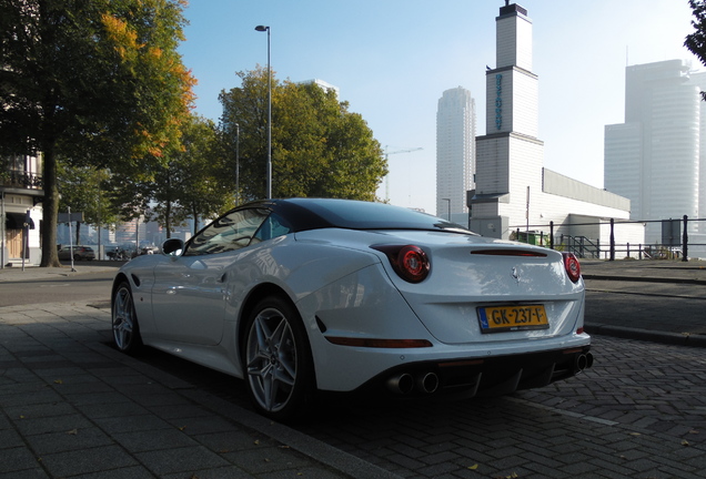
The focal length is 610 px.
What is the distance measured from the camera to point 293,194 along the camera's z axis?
36.6 metres

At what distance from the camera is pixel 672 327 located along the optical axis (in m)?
7.07

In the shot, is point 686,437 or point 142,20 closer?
point 686,437

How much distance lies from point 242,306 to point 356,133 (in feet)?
128

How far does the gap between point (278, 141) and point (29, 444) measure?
33.9 metres

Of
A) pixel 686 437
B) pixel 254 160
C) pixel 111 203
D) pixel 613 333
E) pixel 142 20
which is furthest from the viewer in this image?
pixel 111 203

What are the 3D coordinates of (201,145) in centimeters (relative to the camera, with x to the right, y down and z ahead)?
(-1188, -736, 4769)

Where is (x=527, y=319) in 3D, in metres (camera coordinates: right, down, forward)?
(0.96, 0.44, 3.36)

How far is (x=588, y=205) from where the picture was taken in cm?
6103

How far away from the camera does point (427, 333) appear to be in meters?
2.99

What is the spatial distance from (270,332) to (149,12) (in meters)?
25.9

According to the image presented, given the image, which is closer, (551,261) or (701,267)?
(551,261)

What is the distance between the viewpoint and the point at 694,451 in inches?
122

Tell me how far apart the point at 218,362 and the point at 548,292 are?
2.17 metres

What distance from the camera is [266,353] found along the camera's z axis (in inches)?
141

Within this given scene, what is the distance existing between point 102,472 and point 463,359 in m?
1.69

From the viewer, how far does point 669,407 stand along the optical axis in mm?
3992

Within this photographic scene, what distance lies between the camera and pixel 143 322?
17.2ft

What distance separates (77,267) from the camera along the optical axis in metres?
27.7

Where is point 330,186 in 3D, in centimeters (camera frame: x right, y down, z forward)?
(-145, -336, 3878)

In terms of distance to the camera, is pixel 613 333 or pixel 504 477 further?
pixel 613 333

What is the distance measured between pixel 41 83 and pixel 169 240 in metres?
21.3

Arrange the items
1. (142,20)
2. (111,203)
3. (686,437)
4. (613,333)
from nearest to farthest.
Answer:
1. (686,437)
2. (613,333)
3. (142,20)
4. (111,203)
